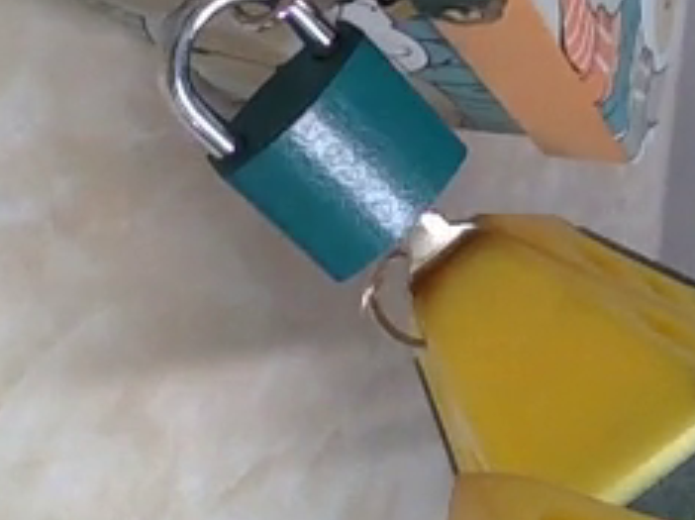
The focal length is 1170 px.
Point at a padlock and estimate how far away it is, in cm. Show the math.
Position in the image: (337, 147)
Edges: (190, 2), (414, 227)
Apparent span = sqrt((414 - 190)^2 + (227 - 2)^2) = 317 px
Real span ≈ 4.0 cm
Distance from the camera = focal length * real span / apparent span = 1170 * 4.0 / 317 = 14.8 cm
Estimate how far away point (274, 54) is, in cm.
16.8
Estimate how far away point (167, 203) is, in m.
0.203
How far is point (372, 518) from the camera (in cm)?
30.4
